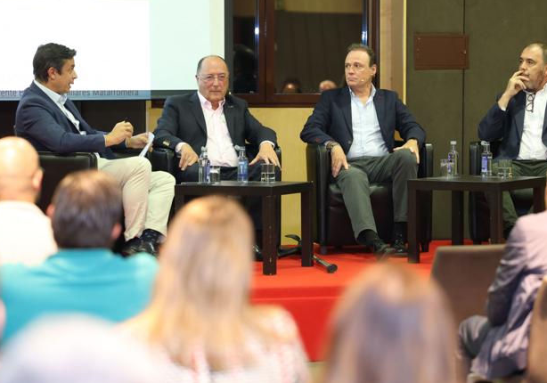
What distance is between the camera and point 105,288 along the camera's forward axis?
3728mm

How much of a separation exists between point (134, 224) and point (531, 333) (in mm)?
4641

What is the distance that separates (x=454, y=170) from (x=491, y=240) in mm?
787

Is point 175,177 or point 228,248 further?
point 175,177

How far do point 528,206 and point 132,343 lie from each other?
26.8 feet

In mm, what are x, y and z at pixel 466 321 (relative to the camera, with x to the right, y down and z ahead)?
(600, 406, 5094)

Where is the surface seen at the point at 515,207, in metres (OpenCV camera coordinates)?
(1.41, 0.10, 9.56)

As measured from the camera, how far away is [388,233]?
9523 millimetres

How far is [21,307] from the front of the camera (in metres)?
3.74

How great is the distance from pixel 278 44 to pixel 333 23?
651mm

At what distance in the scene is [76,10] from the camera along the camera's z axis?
10.2 meters

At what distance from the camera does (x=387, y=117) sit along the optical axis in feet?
32.7

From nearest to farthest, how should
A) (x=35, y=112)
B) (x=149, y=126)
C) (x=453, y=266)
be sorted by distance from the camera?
(x=453, y=266) → (x=35, y=112) → (x=149, y=126)

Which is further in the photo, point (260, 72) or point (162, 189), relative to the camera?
point (260, 72)

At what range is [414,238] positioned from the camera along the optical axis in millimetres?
8725

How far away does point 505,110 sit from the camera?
978 cm

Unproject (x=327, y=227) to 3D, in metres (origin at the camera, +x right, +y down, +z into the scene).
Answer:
(0.31, 0.21, 9.39)

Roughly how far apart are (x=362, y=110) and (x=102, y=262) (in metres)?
6.34

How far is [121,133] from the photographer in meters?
8.98

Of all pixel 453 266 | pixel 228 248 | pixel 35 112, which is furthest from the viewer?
pixel 35 112

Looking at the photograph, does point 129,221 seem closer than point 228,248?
No

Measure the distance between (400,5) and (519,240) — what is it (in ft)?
21.5

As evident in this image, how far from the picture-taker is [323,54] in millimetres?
12368
